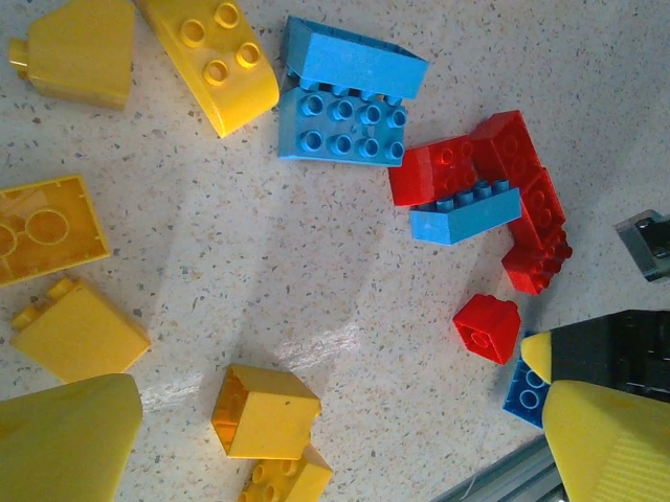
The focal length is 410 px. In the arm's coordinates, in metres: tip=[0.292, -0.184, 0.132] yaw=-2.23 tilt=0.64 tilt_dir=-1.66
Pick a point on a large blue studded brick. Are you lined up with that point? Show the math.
Large blue studded brick: pixel (343, 127)
Spot straight below the gripper: (208, 290)
Offset right in the image ~ 0.063 m
Offset up in the image ~ 0.078 m
Image right, in the arm's axes = (cos(yaw), sin(yaw)) = (cos(-2.23), sin(-2.23)) = (-0.612, -0.790)
Image up, in the arm's axes = (-sin(yaw), cos(yaw)) = (0.790, -0.612)
Move = offset right * image right + offset up * image up = 0.063 * (-0.612, -0.790) + 0.078 * (0.790, -0.612) = (0.023, -0.098) m
New position = tip + move = (0.292, -0.184) + (0.023, -0.098) = (0.315, -0.282) m
Distance to move = sqrt(0.023**2 + (-0.098)**2) = 0.101 m
Lined up (within 0.02 m)? 0.101 >= 0.02, so no
